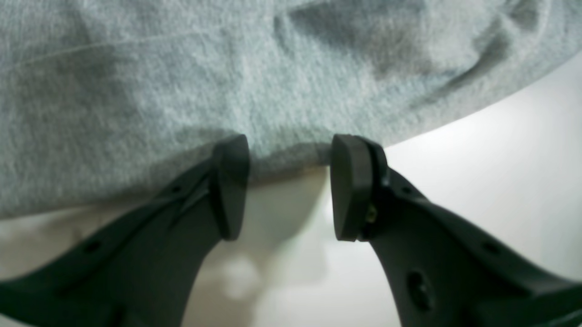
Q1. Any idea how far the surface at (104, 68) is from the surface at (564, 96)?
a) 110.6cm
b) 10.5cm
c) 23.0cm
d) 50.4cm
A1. c) 23.0cm

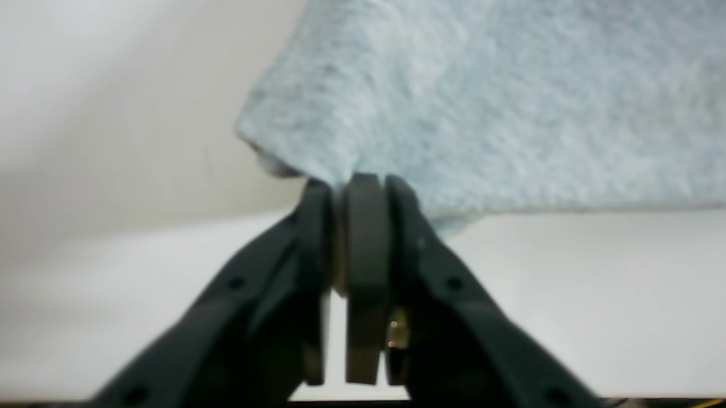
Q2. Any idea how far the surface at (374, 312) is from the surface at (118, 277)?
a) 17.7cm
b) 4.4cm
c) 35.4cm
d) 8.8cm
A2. a) 17.7cm

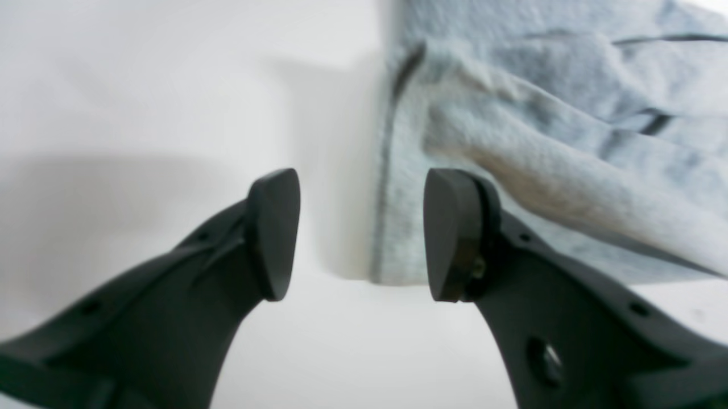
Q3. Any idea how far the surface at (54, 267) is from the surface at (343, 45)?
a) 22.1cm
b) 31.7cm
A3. a) 22.1cm

